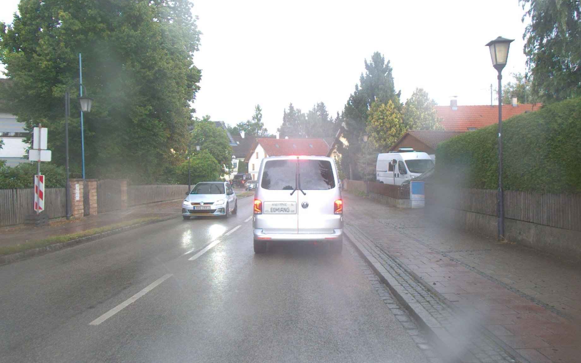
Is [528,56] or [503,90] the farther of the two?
[528,56]

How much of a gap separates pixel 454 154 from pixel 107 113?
1494 centimetres

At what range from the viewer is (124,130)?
81.9 feet

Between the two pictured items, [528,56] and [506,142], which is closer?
[506,142]

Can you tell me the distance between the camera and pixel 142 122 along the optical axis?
25941mm

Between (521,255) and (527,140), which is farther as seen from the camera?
(527,140)

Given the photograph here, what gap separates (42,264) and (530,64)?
11998 mm

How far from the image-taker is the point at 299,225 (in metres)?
9.84

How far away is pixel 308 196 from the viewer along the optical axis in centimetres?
987

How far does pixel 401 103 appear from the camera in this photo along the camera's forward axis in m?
42.1

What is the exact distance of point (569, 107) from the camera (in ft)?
27.9

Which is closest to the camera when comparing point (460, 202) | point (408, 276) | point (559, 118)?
point (408, 276)

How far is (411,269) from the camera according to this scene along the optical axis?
801 cm

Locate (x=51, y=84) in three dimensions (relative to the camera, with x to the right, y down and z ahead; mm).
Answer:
(-10717, -4136, 22891)

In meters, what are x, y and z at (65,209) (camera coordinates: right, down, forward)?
(-8.02, 0.95, 18.25)

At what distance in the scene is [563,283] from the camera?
6.56 m

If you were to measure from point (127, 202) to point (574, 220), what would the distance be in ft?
69.3

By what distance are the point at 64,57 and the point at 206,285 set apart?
60.3 ft

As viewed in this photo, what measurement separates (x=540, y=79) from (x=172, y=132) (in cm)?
2348

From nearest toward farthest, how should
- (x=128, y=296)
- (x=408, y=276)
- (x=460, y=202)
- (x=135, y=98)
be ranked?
1. (x=128, y=296)
2. (x=408, y=276)
3. (x=460, y=202)
4. (x=135, y=98)

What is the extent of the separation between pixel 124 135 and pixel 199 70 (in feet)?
39.2

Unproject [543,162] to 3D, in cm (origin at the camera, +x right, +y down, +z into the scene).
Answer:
(461, -32, 929)

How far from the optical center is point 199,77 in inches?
1406
